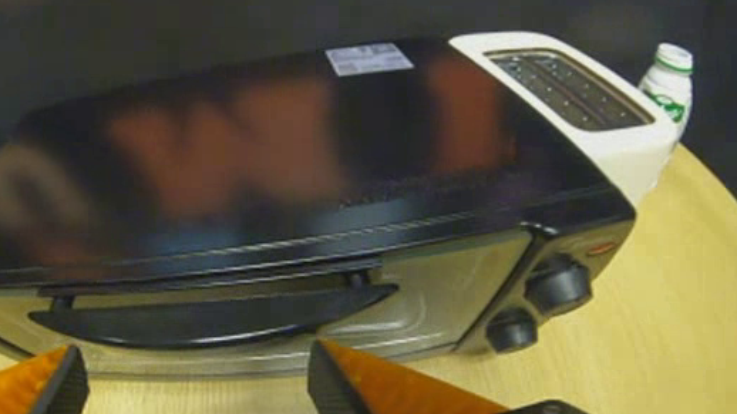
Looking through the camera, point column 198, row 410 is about 0.302 m away.
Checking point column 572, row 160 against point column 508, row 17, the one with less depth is point column 572, row 160.
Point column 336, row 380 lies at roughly 0.126 m from the camera.
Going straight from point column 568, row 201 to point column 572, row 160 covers 0.035 m.
